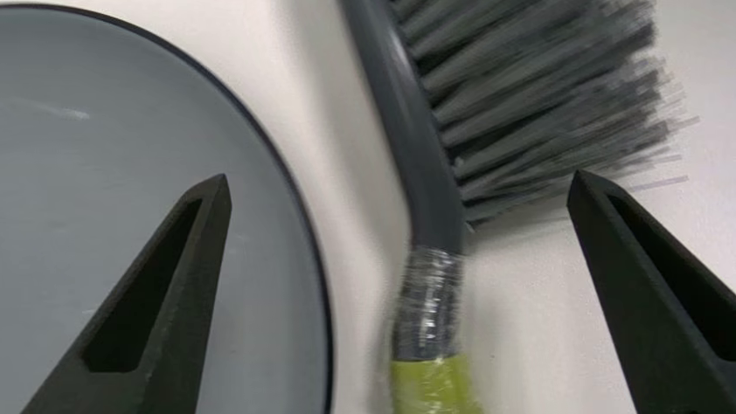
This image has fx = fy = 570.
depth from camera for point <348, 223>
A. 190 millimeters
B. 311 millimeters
A
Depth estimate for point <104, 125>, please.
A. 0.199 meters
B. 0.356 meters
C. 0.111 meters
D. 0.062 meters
A
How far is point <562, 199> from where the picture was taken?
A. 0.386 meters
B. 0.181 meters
B
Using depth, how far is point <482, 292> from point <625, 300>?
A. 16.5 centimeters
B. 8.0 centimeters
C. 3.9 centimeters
B
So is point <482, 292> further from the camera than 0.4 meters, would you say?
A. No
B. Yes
A
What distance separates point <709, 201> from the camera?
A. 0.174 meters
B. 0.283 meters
A
